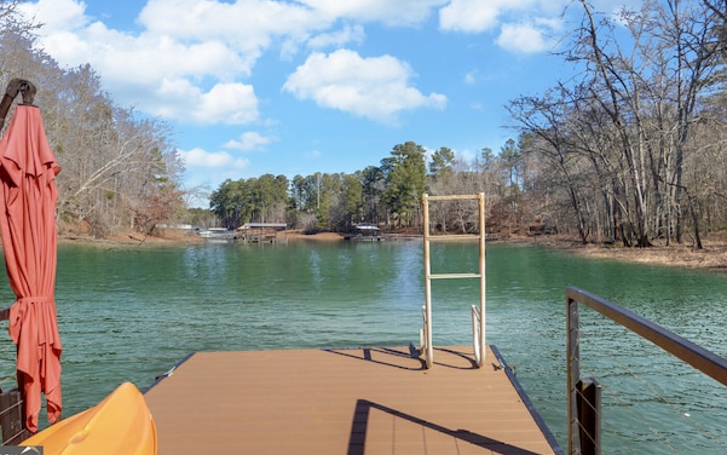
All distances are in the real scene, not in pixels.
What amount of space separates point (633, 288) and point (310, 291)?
9.31 m

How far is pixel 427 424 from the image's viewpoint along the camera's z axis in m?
3.60

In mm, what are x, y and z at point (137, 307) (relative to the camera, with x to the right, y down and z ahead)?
(-5531, 1966, 11826)

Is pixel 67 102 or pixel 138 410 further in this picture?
pixel 67 102

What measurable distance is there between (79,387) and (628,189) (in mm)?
33548

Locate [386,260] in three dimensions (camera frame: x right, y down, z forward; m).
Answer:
(1.27, 1.84, 26.87)

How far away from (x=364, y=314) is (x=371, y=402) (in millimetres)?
6699

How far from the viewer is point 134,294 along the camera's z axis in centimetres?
1408

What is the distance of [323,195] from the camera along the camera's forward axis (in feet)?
262

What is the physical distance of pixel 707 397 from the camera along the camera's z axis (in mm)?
5382

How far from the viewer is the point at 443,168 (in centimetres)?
6466

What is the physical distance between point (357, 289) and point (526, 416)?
11.6 metres

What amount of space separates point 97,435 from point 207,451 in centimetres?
155

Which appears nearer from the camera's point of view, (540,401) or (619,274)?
(540,401)

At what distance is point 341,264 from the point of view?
25.1 m

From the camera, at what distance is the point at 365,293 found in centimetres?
1428

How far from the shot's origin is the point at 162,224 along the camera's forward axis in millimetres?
49008

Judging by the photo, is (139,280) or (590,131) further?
(590,131)

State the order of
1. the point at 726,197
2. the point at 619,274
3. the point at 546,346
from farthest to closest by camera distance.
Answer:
the point at 726,197 > the point at 619,274 > the point at 546,346

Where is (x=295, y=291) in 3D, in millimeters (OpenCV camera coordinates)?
(-2111, 1976, 15099)

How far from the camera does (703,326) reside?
8860mm

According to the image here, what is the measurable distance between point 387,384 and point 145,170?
36187 millimetres

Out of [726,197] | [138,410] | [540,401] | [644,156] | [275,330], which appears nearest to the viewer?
[138,410]
